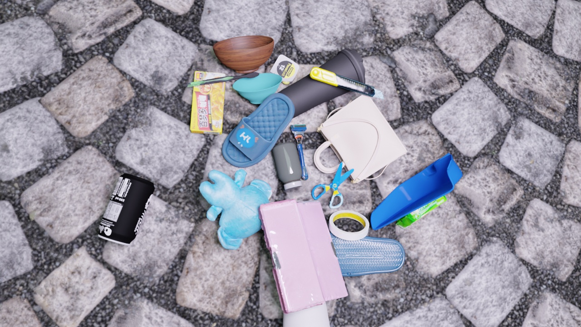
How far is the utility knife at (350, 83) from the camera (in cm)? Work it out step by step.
Edges: (310, 71), (383, 96)
Real size across the view ≈ 18.0 cm
Size in pixels = sqrt((383 - 310)^2 + (96 - 71)^2) = 77 px
Focal length ≈ 420 px
Distance = focal length * real size / size in pixels = 420 * 18.0 / 77 = 98.2 cm
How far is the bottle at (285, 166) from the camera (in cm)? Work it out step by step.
Edges: (283, 143), (293, 188)
Real size across the view ≈ 11.1 cm
Size in pixels = sqrt((293 - 283)^2 + (188 - 143)^2) = 46 px
Distance = focal length * real size / size in pixels = 420 * 11.1 / 46 = 101.3 cm
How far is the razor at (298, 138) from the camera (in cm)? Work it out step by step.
Edges: (301, 124), (303, 179)
Real size across the view ≈ 13.8 cm
Size in pixels = sqrt((303 - 301)^2 + (179 - 124)^2) = 55 px
Distance = focal length * real size / size in pixels = 420 * 13.8 / 55 = 105.4 cm
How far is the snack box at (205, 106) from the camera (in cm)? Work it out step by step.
Edges: (210, 72), (205, 133)
Real size across the view ≈ 15.0 cm
Size in pixels = sqrt((210 - 205)^2 + (133 - 72)^2) = 61 px
Distance = focal length * real size / size in pixels = 420 * 15.0 / 61 = 103.3 cm
